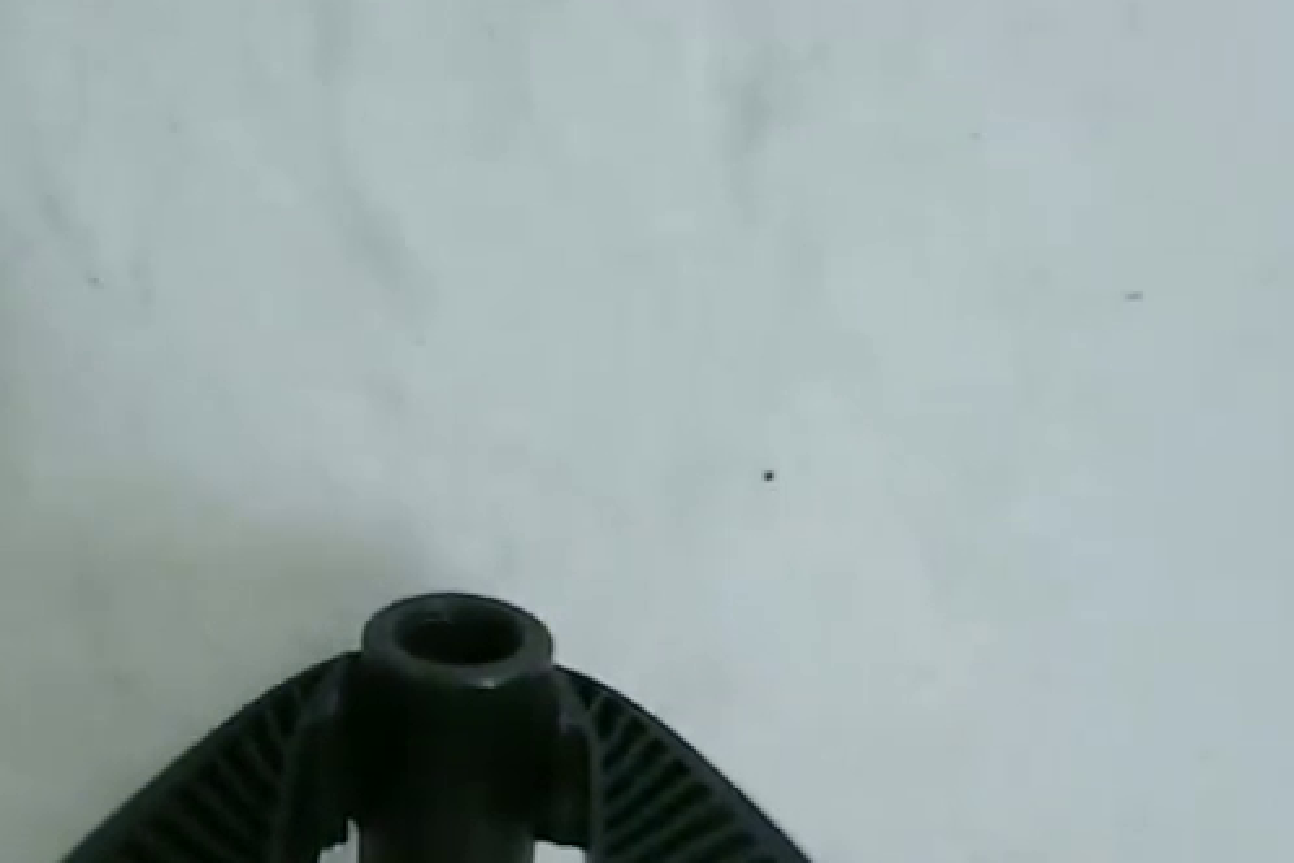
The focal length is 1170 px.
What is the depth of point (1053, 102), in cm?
15.7
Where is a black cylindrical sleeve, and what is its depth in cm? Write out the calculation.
Position in the image: (456, 812)
Edge pixels: (354, 787), (539, 787)
Span in pixels = 539 − 354 = 185 px
True span ≈ 2.0 cm
Depth = focal length × true span / span in pixels = 1170 × 2.0 / 185 = 12.6 cm
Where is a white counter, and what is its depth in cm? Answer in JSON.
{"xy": [827, 227], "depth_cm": 15.4}
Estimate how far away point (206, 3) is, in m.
0.138
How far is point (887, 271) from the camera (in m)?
0.156
